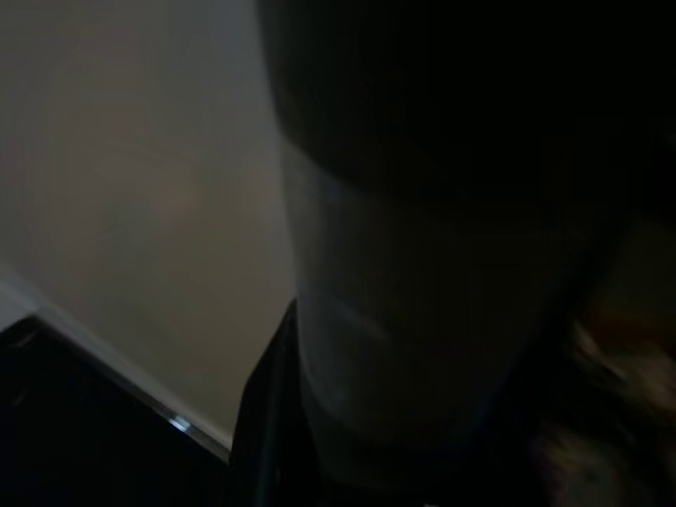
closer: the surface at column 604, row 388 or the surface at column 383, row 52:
the surface at column 383, row 52
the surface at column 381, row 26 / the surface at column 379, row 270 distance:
5.6 centimetres
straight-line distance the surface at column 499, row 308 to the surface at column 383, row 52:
6.2 centimetres
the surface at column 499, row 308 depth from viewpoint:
6.8 centimetres
